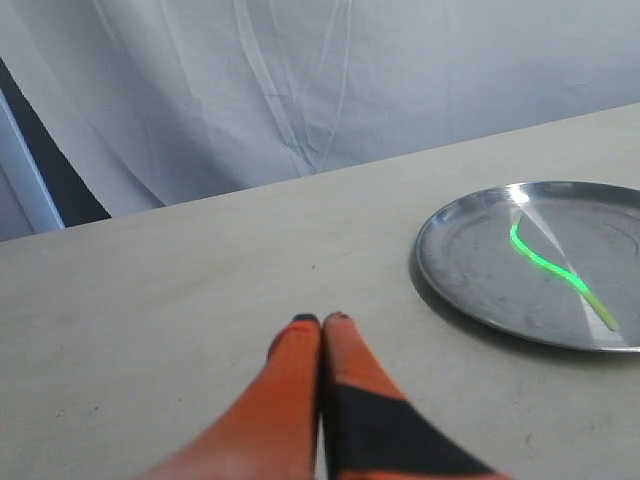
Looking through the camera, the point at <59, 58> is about 78.7 centimeters away.
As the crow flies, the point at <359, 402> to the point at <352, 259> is 41.9 centimeters.
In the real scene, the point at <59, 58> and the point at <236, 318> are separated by 59.0 centimeters, point to point.
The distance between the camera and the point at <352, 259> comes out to 49.7 centimeters.
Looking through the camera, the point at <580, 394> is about 32.1 centimeters away.
